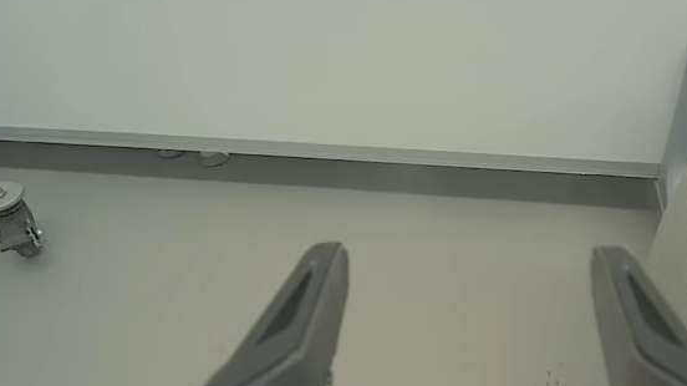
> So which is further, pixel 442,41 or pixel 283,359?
Pixel 442,41 sits farther back.
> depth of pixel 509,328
Roughly 575 millimeters.
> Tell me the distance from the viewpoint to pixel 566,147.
It's about 646 millimeters away.
